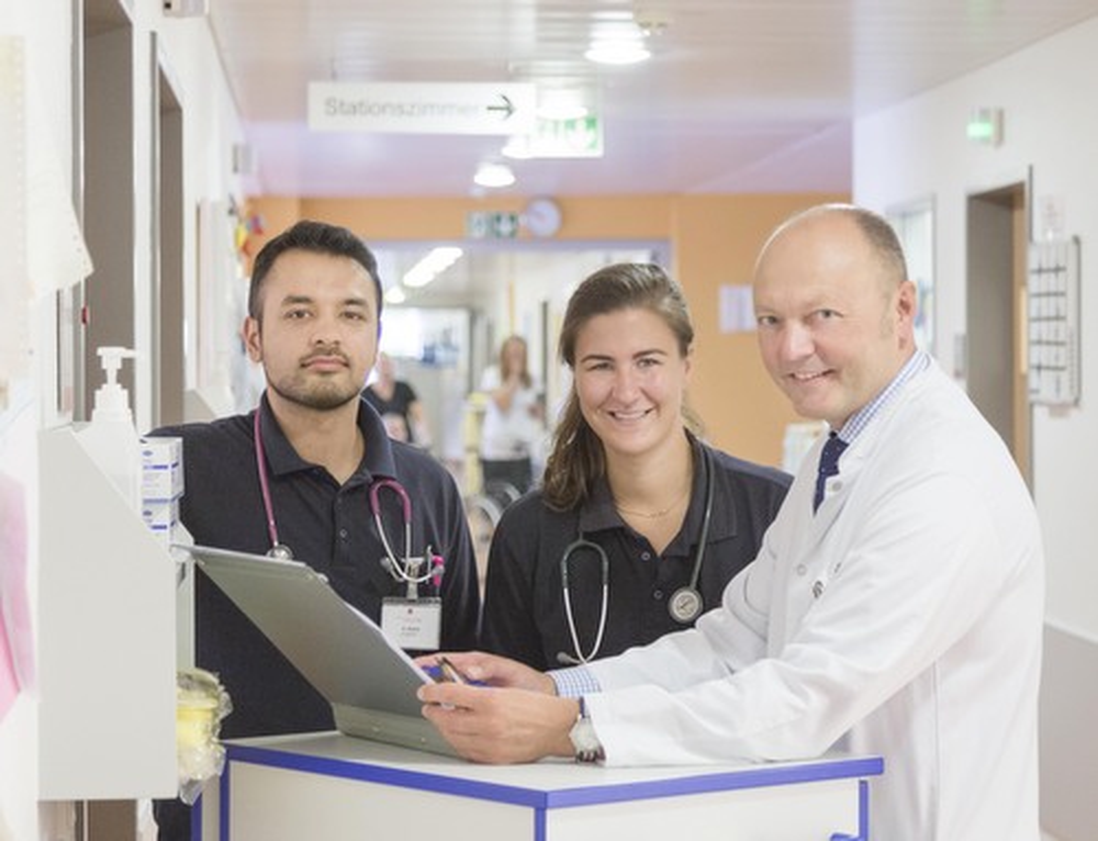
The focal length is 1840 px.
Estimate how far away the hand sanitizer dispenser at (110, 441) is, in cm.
201.0
